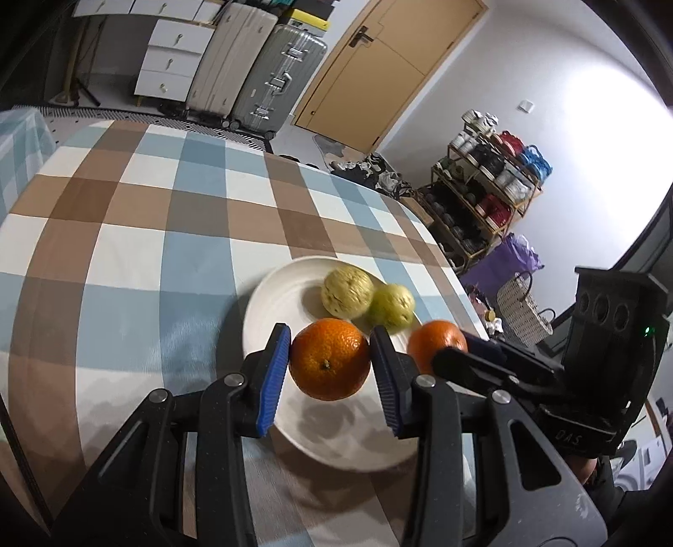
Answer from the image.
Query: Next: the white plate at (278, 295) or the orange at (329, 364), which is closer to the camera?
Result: orange
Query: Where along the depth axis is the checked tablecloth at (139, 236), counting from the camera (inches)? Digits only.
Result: 7.9
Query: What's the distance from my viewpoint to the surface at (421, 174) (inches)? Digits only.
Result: 92.9
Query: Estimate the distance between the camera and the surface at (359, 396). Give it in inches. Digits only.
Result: 8.8
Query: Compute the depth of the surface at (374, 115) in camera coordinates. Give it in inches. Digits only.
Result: 96.1
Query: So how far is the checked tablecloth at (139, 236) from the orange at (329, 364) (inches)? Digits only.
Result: 8.5
